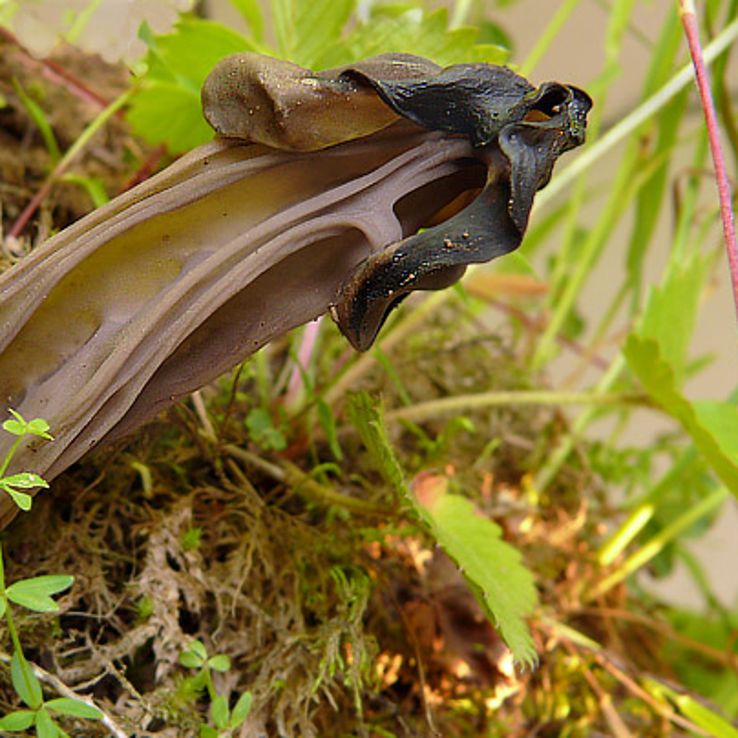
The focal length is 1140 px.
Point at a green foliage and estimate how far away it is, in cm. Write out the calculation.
Location: (21, 592)
Edge pixels: (10, 410), (39, 735)
Apparent size = sqrt((39 - 10)**2 + (735 - 410)**2) = 326 px
Actual size ~ 3.7 cm
Distance = focal length * actual size / apparent size = 1140 * 3.7 / 326 = 12.9 cm
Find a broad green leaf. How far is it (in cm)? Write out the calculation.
Location: (461, 539)
Edge pixels: (349, 399), (534, 662)
Apparent size = sqrt((534 - 349)**2 + (662 - 399)**2) = 322 px
Actual size ~ 4.5 cm
Distance = focal length * actual size / apparent size = 1140 * 4.5 / 322 = 15.9 cm
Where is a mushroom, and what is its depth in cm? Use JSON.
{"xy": [200, 284], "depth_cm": 13.2}
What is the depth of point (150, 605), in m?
0.15
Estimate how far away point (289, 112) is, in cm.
12.8
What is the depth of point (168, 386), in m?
0.14
